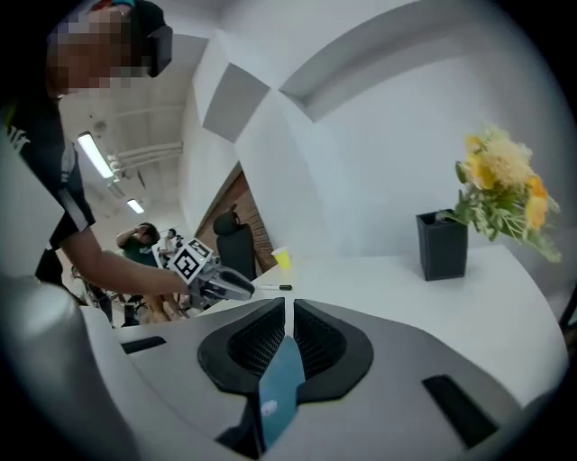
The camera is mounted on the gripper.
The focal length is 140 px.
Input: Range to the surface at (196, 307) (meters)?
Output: It's roughly 0.264 m from the lens.
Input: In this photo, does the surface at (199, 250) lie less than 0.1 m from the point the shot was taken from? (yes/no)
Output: No
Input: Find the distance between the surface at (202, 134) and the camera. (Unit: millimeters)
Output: That's 1058 mm.
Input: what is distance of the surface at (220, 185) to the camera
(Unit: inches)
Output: Its depth is about 43.5 in.
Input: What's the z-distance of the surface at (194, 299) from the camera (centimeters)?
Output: The camera is 25.9 cm from the surface at (194, 299).
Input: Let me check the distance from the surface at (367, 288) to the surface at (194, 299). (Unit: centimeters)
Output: It comes to 40.0 cm.
